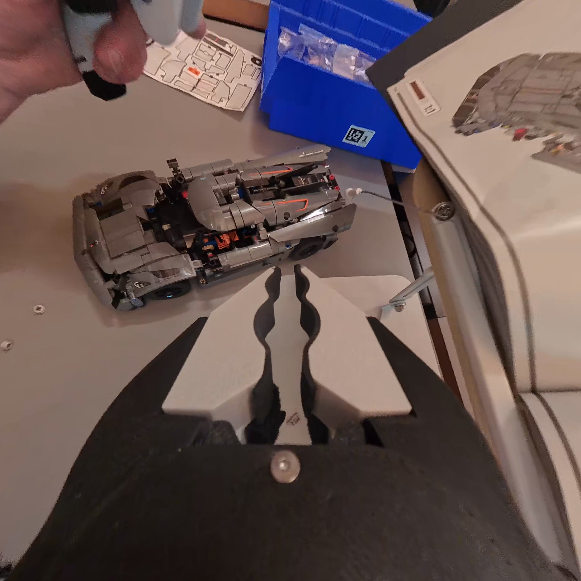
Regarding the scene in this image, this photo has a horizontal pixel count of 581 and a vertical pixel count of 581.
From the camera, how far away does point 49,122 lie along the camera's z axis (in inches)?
11.39

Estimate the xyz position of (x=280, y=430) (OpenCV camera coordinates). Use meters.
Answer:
(-0.011, 0.146, 0.262)

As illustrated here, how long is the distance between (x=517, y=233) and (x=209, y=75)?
0.456 m

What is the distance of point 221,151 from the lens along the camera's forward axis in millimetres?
345

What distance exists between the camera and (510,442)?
128 millimetres

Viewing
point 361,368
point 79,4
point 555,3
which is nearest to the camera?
point 361,368

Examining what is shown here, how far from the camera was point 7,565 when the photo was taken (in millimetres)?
181

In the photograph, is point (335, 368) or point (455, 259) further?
point (455, 259)

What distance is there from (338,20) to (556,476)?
593 millimetres

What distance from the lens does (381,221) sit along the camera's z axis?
389mm

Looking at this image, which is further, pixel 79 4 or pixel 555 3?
pixel 555 3

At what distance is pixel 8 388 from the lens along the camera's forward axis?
0.692 ft

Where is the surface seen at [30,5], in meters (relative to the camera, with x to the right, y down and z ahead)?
(-0.136, -0.149, 0.131)

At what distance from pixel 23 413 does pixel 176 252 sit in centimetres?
18.4

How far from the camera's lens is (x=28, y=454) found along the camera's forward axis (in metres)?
0.202

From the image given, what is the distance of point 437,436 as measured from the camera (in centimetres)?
5.9

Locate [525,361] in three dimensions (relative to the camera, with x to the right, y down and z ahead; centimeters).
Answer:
(11.6, 3.5, 12.5)

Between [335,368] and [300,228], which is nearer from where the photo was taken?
[335,368]

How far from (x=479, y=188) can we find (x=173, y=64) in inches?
17.41

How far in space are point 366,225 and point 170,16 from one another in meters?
0.304

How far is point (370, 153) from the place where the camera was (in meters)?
0.418

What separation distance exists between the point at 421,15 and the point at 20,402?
2.343ft

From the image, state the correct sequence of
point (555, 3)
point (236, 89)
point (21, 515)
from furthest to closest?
point (236, 89), point (21, 515), point (555, 3)
